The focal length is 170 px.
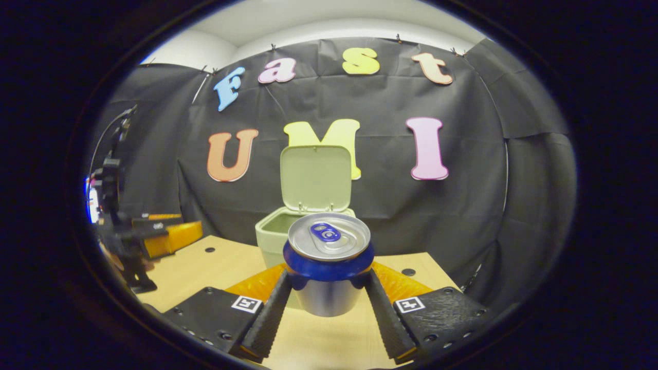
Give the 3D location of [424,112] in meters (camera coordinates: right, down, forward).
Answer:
(0.399, -0.378, 0.538)

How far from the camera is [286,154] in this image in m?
0.413

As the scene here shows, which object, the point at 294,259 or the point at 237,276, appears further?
the point at 237,276

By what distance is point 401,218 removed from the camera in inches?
24.51

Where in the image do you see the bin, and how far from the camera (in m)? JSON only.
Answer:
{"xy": [272, 234], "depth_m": 0.267}

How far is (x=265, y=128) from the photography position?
687mm

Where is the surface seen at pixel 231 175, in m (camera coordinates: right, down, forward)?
(-0.486, -0.085, 0.685)

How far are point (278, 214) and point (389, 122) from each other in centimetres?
58.4

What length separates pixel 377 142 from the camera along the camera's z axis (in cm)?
62.3

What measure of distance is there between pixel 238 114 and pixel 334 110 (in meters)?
0.511

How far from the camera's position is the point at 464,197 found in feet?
1.758

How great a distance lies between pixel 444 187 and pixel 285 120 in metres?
0.778

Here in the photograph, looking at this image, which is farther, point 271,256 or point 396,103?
point 396,103

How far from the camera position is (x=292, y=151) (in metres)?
0.411

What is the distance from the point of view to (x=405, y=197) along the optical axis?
23.72 inches

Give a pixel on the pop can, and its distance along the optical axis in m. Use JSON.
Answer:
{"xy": [329, 267], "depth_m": 0.086}

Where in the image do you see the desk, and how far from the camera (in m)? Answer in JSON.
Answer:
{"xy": [216, 262], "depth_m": 0.491}

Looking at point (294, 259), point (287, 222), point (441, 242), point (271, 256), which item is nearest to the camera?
point (294, 259)

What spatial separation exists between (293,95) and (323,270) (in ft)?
2.782

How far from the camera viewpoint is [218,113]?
67.1 cm
